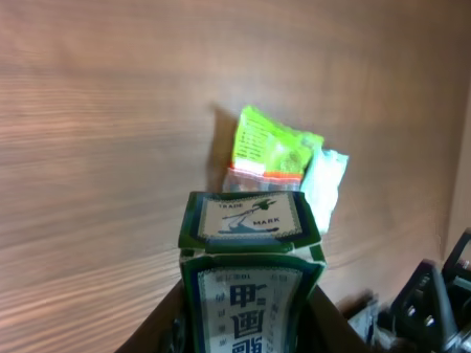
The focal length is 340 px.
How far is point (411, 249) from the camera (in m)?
0.769
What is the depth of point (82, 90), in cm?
28.1
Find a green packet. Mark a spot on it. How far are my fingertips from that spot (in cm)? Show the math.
Where the fingertips would meet: at (244, 293), depth: about 9.5 cm
Green packet: at (252, 262), depth: about 7.1 cm
Ahead = object depth - fingertip depth = 7.1 - 9.5 = -2.4 cm
Right of the fingertips: about 0.2 cm
Down from the fingertips: about -1.5 cm
Distance = sqrt(ahead^2 + right^2 + down^2) = sqrt((-2.4)^2 + 0.2^2 + (-1.5)^2) = 2.8 cm
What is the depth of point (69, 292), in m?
0.302
